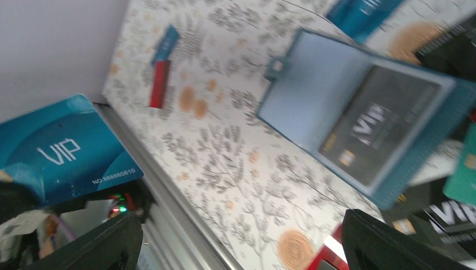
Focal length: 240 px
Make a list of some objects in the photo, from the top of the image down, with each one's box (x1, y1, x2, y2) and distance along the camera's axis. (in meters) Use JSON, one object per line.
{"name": "black VIP card", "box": [414, 14, 476, 81], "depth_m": 0.168}
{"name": "light blue card holder", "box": [257, 29, 476, 209], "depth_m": 0.224}
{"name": "red card", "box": [149, 60, 171, 109], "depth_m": 0.432}
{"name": "black VIP card", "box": [319, 65, 442, 187], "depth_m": 0.180}
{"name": "black VIP card", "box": [381, 177, 476, 261], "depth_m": 0.171}
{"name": "red card", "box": [307, 224, 349, 270], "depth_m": 0.209}

